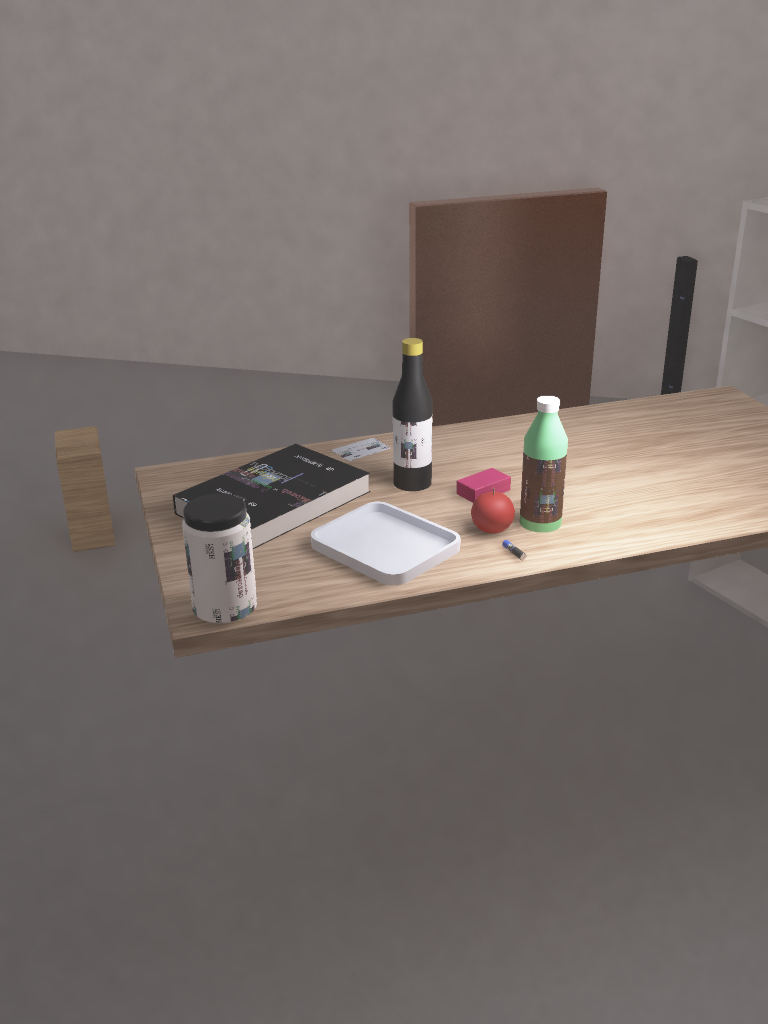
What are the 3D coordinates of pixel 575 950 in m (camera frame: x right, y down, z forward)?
(0.324, 0.743, 1.730)

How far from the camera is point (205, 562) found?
1216mm

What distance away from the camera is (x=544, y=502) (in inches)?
56.39

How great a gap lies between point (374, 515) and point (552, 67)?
8.368 ft

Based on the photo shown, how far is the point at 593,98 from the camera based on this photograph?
3.481 metres

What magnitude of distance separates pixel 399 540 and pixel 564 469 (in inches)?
9.87

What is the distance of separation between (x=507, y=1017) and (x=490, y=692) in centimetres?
82.7

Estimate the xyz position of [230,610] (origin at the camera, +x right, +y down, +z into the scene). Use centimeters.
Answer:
(-18.8, 12.0, 124.9)

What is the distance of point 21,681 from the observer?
2414 millimetres

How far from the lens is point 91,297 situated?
14.160ft

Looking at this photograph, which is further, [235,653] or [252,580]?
[235,653]

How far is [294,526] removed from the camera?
1476mm

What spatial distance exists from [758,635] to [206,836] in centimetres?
142.7

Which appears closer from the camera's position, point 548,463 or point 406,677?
point 548,463

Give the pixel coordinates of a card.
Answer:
(360, 449)

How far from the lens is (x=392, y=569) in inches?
53.78

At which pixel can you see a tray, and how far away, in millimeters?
(385, 542), 1431 millimeters

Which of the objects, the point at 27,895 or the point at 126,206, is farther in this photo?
the point at 126,206

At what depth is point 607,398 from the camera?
3942 millimetres
